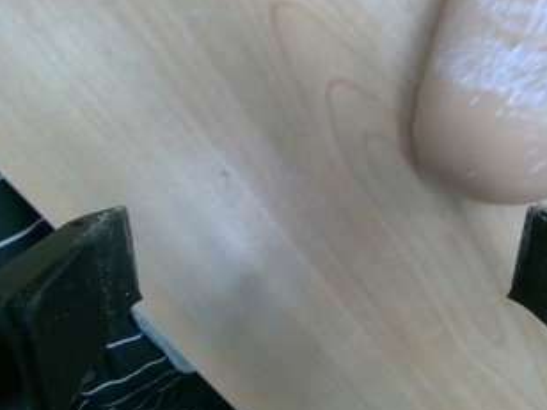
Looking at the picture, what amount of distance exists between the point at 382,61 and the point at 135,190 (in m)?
0.105

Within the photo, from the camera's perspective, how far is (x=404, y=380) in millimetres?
169

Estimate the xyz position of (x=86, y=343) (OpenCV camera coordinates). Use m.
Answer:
(-0.034, 0.025, 0.072)

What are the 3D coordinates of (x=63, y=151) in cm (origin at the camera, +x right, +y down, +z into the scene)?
(-8.3, -2.1, 15.8)

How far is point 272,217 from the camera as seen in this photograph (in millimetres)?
151

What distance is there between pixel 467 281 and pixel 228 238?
97mm

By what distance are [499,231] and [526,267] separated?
5.5cm

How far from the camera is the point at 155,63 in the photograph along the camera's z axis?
0.137m

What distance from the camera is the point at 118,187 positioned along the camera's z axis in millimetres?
159

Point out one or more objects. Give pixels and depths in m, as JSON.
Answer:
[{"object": "soap bar", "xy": [539, 93], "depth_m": 0.093}]

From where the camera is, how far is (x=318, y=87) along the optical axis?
0.130m

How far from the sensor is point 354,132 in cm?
13.3

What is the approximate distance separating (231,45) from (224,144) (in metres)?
0.034

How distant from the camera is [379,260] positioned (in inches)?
5.87

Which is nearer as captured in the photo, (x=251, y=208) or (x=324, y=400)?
(x=251, y=208)

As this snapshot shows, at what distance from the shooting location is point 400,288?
0.152 m

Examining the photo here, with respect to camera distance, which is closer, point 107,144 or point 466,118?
point 466,118

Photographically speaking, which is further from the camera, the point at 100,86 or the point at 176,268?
the point at 176,268
